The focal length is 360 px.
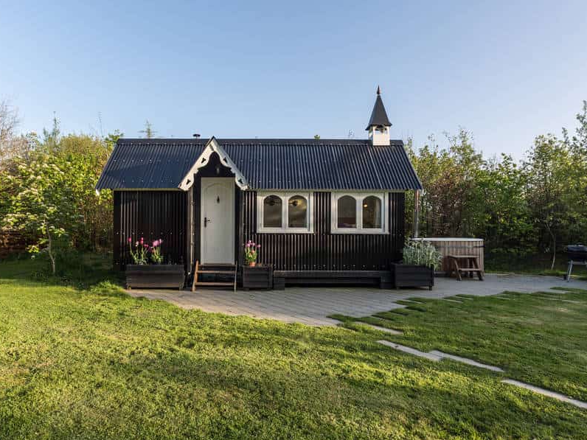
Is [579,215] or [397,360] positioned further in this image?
[579,215]

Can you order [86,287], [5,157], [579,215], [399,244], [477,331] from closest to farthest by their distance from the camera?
[477,331]
[86,287]
[399,244]
[579,215]
[5,157]

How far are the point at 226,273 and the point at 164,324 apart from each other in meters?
3.85

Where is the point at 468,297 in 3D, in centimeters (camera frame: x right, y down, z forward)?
(393, 173, 822)

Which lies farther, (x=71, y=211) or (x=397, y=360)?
(x=71, y=211)

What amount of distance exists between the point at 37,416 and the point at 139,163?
881cm

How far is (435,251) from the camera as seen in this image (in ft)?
32.2

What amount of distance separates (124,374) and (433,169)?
1545 cm

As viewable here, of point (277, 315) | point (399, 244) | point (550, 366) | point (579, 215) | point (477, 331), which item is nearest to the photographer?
point (550, 366)

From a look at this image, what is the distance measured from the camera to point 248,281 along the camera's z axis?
9066 millimetres

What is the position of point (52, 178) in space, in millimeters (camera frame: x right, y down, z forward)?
(-7535, -1297, 11061)

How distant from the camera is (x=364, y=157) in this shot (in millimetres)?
10939

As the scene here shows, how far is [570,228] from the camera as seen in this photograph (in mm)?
13589

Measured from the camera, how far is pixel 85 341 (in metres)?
4.40

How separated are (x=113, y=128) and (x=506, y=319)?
19926mm

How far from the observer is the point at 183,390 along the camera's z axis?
3.08m

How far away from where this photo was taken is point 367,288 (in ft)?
31.2

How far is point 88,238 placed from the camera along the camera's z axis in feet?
49.4

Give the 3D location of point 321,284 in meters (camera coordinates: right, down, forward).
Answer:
(0.75, 1.77, 9.88)

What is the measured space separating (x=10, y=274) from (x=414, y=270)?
11.5 metres

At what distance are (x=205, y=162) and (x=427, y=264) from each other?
626 cm

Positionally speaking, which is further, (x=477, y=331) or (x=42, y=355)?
(x=477, y=331)

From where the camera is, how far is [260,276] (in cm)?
911
